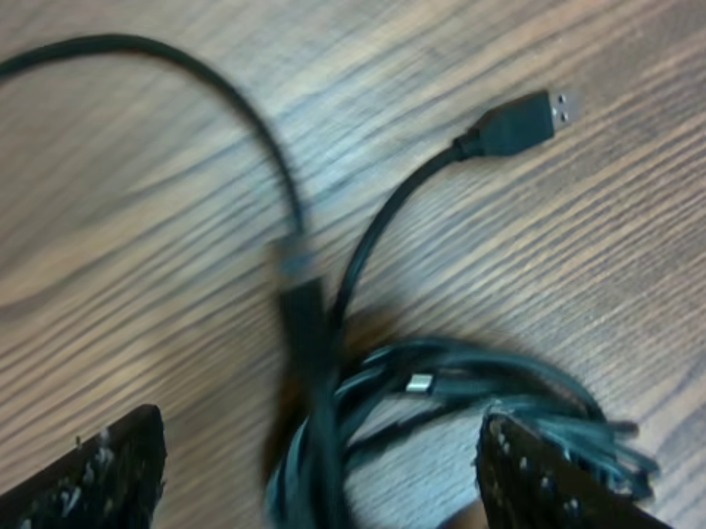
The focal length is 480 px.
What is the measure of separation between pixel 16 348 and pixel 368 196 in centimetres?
13.5

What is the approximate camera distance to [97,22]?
15.8 centimetres

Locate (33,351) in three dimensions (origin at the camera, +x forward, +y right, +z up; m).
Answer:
(0.161, -0.113, -0.031)

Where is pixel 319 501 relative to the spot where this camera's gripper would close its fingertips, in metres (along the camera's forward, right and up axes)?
(0.073, -0.006, -0.050)

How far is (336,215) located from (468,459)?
99 mm

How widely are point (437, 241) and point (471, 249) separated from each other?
12mm

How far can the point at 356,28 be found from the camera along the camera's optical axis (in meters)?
0.164

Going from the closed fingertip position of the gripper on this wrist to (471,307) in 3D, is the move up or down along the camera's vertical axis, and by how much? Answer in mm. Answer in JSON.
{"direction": "up", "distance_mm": 19}

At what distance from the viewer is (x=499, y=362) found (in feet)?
0.560

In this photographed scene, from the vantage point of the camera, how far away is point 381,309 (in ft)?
0.552

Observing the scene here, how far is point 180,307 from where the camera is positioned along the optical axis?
164mm

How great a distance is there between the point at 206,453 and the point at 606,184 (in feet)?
0.558

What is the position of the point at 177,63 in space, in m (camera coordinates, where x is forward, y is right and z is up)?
(0.160, -0.060, 0.069)

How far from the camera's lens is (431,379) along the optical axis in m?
0.169

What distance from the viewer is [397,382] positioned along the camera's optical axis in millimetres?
168

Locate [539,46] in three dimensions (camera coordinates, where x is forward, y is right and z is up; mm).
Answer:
(168, 64, 76)

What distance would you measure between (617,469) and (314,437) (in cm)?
10.9

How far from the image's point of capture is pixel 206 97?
161 millimetres

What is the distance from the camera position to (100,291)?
162 mm

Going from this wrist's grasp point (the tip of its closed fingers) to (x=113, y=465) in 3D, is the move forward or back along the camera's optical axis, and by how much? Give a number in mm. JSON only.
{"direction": "back", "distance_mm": 22}

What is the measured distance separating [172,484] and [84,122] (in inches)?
5.14

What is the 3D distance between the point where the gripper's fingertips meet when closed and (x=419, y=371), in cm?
7.9
